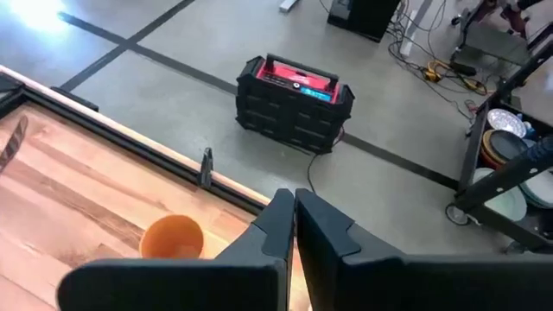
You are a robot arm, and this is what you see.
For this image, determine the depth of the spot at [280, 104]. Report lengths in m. From the lens, the spot at [280, 104] is about 1.32 metres away.
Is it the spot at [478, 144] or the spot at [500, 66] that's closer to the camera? Weighing the spot at [478, 144] against the spot at [500, 66] for camera distance, the nearer is the spot at [478, 144].
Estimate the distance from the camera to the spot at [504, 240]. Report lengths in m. Seen from the camera, the spot at [504, 240] lies at a depth of 1.39 metres.
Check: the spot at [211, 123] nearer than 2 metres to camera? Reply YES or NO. YES.
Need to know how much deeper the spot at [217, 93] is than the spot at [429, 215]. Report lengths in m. The spot at [217, 93] sits deeper in the scene than the spot at [429, 215], by 0.27 metres.
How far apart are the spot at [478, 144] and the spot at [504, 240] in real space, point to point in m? From the spot at [478, 144] to the spot at [504, 240] it is 0.49 metres.
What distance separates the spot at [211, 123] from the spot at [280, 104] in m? Between the spot at [211, 123] and the spot at [280, 104], the distance is 0.45 metres.
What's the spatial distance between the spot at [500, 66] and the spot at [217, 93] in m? Straight-line distance, the spot at [500, 66] to the spot at [217, 93]: 2.22 metres.
